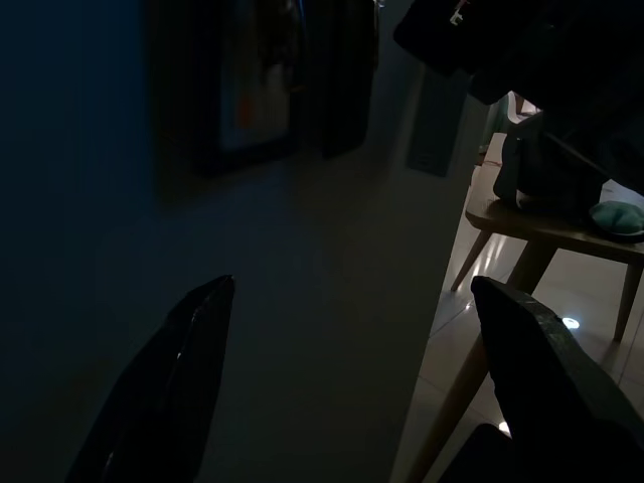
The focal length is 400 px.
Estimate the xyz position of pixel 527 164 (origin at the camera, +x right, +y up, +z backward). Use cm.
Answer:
(34.7, 12.8, -67.0)

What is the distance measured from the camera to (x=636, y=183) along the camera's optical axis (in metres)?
0.14

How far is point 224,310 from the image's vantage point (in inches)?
4.06

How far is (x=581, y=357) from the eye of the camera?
7.2cm

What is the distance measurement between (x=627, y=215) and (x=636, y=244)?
4.9 centimetres

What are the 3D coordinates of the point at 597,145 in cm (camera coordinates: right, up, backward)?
(10.1, 3.5, -14.5)

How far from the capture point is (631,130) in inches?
5.31

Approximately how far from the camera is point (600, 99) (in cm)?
13.6

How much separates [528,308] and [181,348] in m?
0.07

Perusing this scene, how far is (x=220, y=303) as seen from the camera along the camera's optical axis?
10.0cm

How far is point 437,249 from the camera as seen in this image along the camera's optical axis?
18.83 inches

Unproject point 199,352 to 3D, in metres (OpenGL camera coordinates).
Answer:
(-0.025, -0.023, -0.083)

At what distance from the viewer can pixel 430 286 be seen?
0.51 meters

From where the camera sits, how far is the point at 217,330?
9.7 cm
